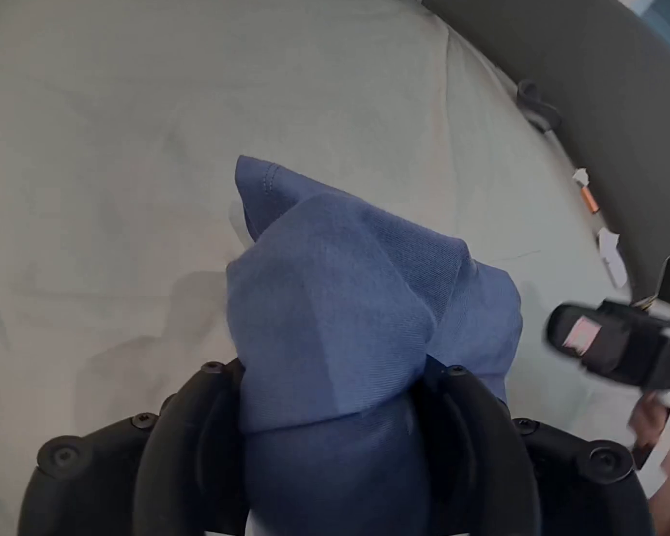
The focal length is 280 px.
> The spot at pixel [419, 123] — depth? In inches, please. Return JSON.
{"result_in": 11.4}
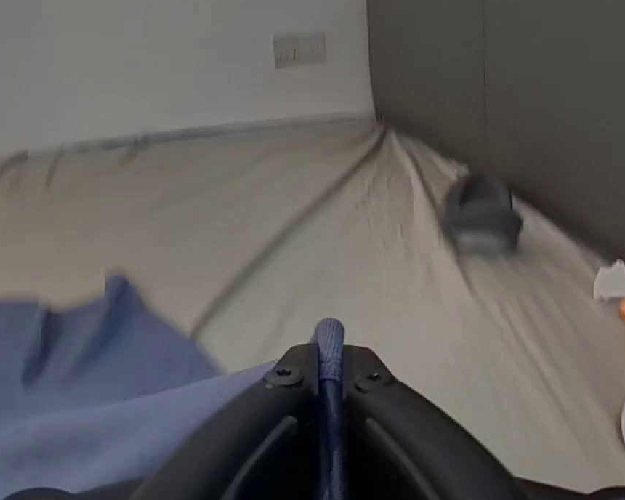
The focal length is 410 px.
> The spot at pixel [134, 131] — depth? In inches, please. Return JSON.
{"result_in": 51.3}
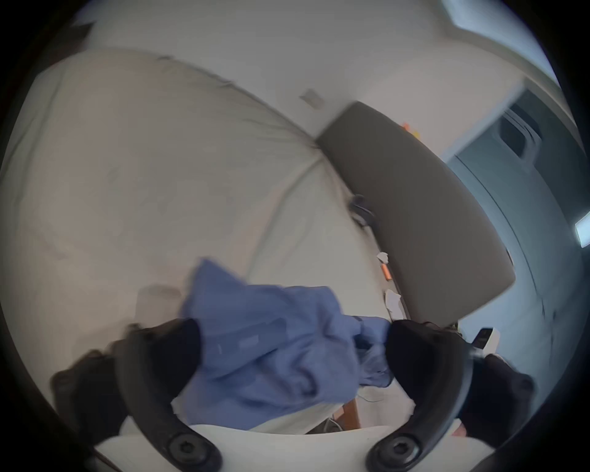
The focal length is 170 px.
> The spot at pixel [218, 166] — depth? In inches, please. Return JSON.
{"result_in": 12.7}
